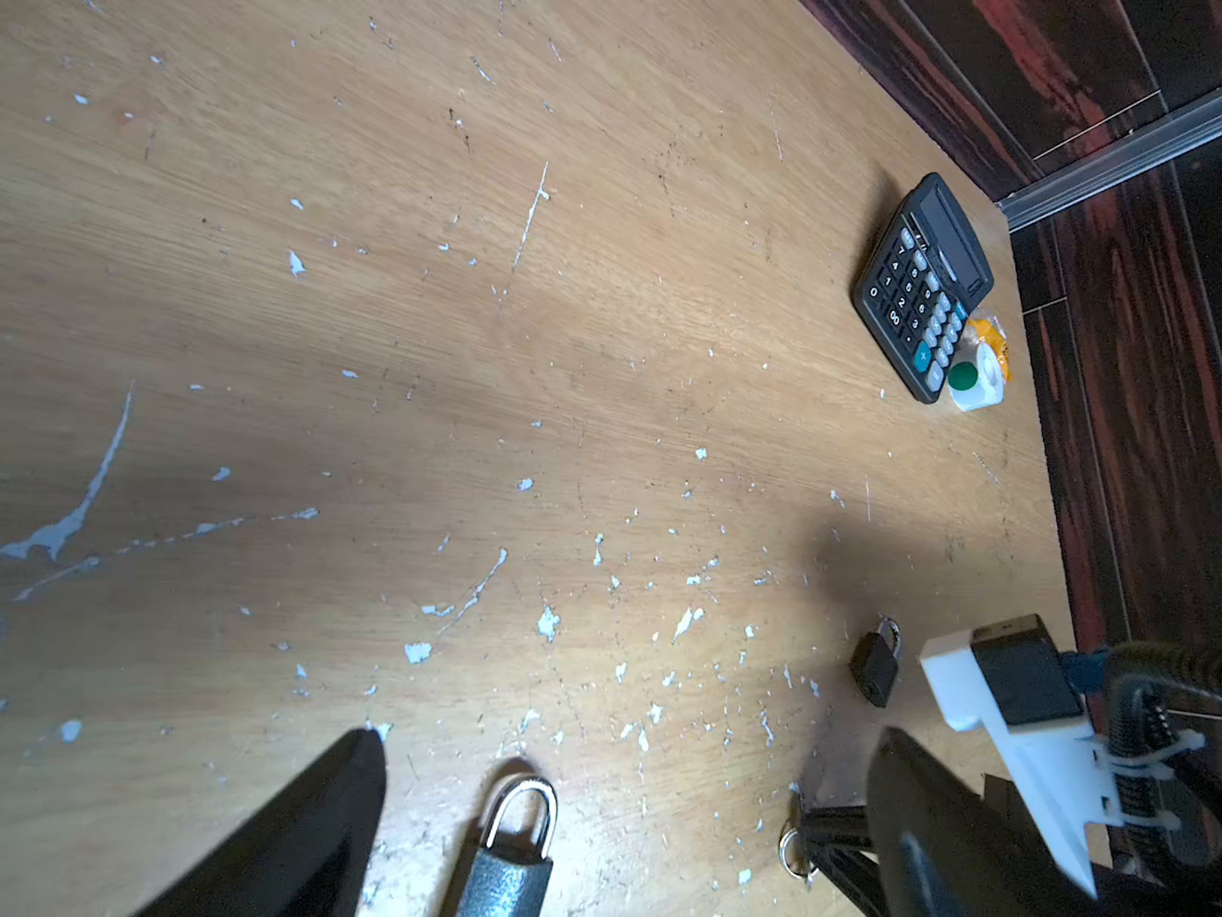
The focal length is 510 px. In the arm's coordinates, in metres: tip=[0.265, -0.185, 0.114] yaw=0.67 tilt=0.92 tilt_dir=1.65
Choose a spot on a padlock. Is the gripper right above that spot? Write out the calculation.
Padlock: pixel (509, 858)
Where the gripper would land: (431, 693)
Gap right in the picture ~ 0.028 m
Gap up in the picture ~ -0.050 m
Picture right, in the arm's axes = (cos(yaw), sin(yaw)) = (cos(0.67), sin(0.67)) = (0.784, 0.621)
Picture up, in the arm's axes = (-sin(yaw), cos(yaw)) = (-0.621, 0.784)
Move = gap right * picture right + gap up * picture up = 0.028 * (0.784, 0.621) + (-0.050) * (-0.621, 0.784) = (0.053, -0.022) m
Target = tip + move = (0.265, -0.185) + (0.053, -0.022) = (0.318, -0.207) m
Distance to move = sqrt(0.053**2 + (-0.022)**2) = 0.057 m
Lined up (within 0.02 m)? 0.057 >= 0.02, so no
